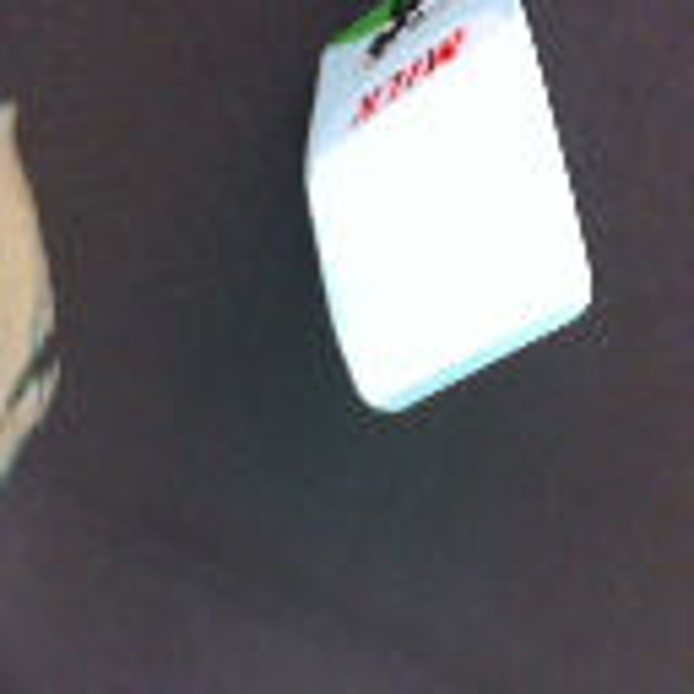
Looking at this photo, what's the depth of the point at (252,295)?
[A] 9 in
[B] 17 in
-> A
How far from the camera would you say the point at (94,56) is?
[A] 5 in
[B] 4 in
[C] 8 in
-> C
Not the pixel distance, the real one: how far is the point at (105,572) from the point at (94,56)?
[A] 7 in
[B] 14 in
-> A
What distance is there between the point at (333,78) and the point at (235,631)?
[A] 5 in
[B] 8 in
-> B
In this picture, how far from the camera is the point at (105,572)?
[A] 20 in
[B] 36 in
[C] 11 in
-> C
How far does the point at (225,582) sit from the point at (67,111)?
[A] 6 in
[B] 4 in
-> A
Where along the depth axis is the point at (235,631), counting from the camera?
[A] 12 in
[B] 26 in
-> A
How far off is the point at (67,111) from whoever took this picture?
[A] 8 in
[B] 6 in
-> A
